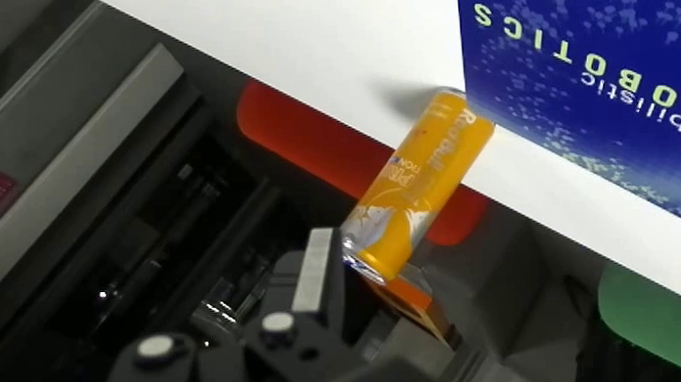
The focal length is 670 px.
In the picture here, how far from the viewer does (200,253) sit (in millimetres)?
5275

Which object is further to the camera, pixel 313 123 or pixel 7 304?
pixel 7 304

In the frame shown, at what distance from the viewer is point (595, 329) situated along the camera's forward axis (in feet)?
5.918

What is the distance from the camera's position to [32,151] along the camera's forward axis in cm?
402.8

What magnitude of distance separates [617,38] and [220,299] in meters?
5.101

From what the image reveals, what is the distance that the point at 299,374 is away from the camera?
10.4cm

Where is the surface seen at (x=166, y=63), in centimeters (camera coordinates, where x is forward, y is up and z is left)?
(426.2, 80.3, 107.4)

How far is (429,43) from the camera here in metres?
0.477

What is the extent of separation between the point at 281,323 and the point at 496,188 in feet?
1.796

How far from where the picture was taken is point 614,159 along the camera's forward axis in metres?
0.372

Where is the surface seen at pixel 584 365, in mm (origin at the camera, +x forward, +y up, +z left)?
(1831, -488, -681)

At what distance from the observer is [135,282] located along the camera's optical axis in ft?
16.731

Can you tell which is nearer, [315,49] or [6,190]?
[315,49]

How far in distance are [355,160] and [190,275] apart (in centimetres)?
437.2

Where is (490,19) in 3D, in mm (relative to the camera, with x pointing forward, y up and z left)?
(331, 87, -76)

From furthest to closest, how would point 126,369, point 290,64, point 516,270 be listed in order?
1. point 516,270
2. point 290,64
3. point 126,369

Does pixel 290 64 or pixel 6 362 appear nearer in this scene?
pixel 290 64

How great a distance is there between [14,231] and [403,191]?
4.117m

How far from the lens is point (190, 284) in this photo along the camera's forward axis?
16.719 feet

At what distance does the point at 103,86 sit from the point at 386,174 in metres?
3.949

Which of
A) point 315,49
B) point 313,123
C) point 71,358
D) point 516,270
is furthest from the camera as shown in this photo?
point 71,358

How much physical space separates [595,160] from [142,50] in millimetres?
4119

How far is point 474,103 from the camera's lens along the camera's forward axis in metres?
0.424
